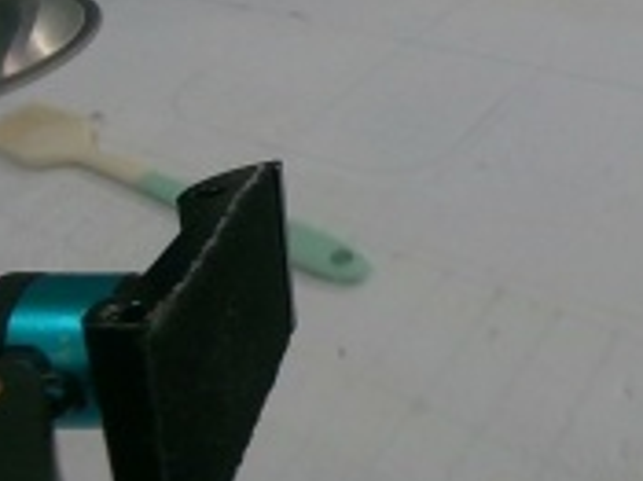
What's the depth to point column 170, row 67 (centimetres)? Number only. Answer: 40.3
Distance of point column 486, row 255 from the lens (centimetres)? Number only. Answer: 25.9
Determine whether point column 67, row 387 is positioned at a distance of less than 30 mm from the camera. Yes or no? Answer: No.
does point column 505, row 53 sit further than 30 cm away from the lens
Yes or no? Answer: Yes.
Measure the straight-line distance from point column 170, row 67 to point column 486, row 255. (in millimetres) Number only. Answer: 211
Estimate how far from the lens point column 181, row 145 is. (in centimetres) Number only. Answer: 34.6
